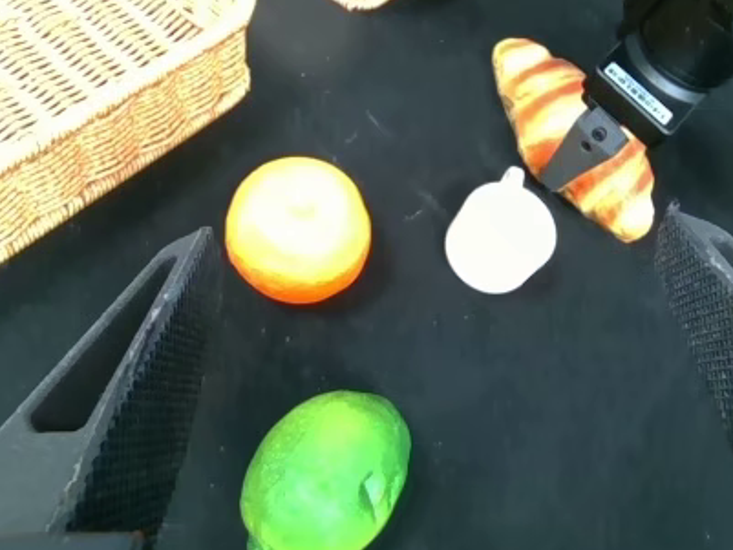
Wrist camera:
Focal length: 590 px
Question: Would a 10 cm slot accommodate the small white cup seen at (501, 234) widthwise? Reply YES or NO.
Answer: YES

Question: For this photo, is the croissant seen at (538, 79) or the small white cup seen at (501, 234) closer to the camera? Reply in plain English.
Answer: It's the small white cup.

